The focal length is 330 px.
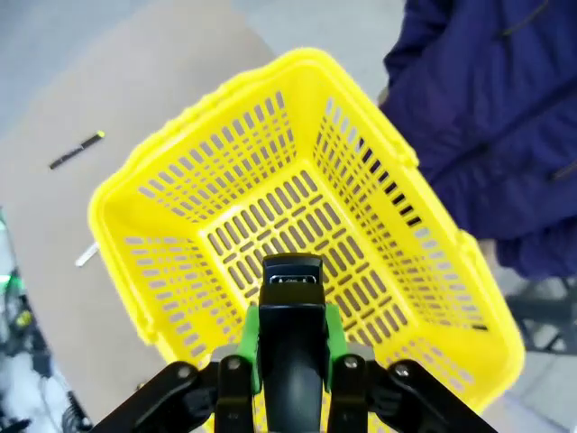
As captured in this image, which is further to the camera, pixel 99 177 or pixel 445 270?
pixel 99 177

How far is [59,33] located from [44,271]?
0.540 meters

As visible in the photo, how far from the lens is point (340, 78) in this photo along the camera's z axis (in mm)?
259

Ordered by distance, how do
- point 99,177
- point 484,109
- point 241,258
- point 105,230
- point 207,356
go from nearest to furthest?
point 105,230 < point 207,356 < point 484,109 < point 241,258 < point 99,177

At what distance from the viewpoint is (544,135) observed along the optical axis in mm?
270

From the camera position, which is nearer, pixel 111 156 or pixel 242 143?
pixel 242 143

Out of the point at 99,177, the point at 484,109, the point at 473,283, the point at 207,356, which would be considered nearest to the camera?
the point at 473,283

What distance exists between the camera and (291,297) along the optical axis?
0.125 m

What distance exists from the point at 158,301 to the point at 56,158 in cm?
41.6

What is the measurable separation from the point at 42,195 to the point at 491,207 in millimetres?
740

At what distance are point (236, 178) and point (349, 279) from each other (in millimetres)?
191

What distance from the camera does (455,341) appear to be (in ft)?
0.992

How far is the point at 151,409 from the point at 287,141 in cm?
33.2

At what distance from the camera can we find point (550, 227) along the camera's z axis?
38.5cm

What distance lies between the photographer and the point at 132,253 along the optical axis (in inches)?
10.89

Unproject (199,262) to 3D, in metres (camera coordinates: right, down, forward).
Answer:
(-0.111, 0.046, 0.396)

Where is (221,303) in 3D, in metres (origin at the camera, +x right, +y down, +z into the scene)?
(-0.080, 0.092, 0.378)

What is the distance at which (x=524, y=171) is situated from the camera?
324 millimetres

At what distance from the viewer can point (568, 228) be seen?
1.128 ft

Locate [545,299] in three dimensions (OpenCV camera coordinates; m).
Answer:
(1.020, 0.294, 0.996)

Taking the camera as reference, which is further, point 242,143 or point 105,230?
point 242,143

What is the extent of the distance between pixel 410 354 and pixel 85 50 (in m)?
0.776

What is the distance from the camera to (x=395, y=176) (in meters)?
0.265
